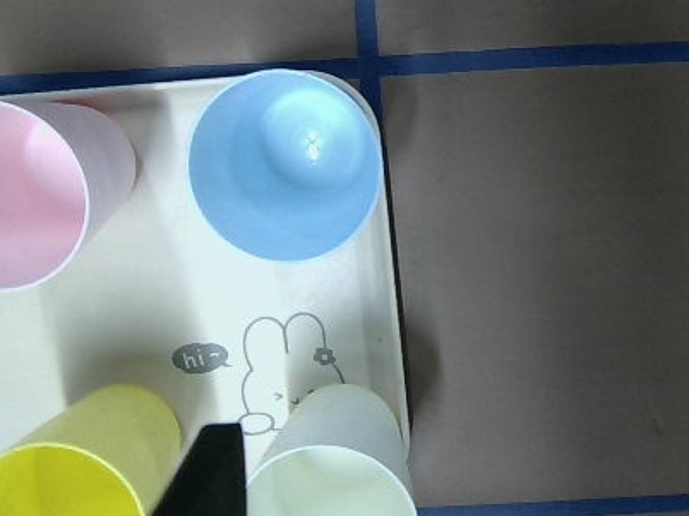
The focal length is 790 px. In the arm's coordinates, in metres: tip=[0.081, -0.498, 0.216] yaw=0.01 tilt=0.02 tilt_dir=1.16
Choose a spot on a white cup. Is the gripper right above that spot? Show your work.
White cup: at (331, 498)
Spot straight below the gripper: (456, 224)
Error right in the image ≈ -0.066 m
Error up in the image ≈ -0.136 m
Image right, in the arm's axes = (cos(yaw), sin(yaw)) = (cos(0.01), sin(0.01)) = (1.000, 0.010)
Image up, in the arm's axes = (-sin(yaw), cos(yaw)) = (-0.010, 1.000)
Move = error right × image right + error up × image up = -0.066 × (1.000, 0.010) + (-0.136) × (-0.010, 1.000) = (-0.065, -0.137) m
Goal = tip + move = (0.081, -0.498) + (-0.065, -0.137) = (0.016, -0.635) m
Length of the move = √((-0.065)² + (-0.137)²) = 0.152 m
Lined up (within 0.02 m)? 0.152 ≥ 0.02, so no
